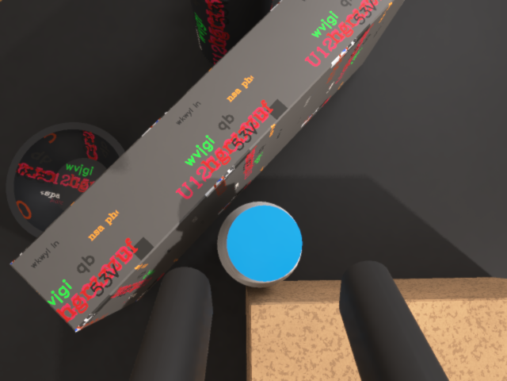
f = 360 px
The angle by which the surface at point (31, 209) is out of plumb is 35°.
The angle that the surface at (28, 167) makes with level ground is 56°.
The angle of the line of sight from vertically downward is 9°.
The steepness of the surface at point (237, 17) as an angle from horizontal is 90°.
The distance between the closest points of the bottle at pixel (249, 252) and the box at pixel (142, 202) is 12 mm.
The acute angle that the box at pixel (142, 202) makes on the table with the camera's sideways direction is 47°.
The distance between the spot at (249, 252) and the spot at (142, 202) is 54 mm.
